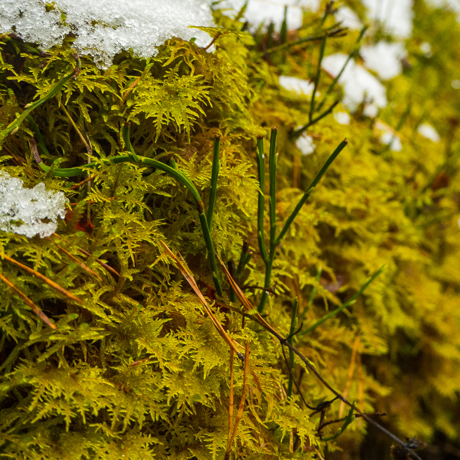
Query: From the camera's point of view, is the green stem at (271, 220) more than 6.2 cm away? Yes or no?
Result: yes
Query: What depth does the camera see the orange pine needle at (8, 258) at?
Result: 11.8 cm
Query: What's the depth of point (169, 79) in this frame?
Result: 13.7 cm
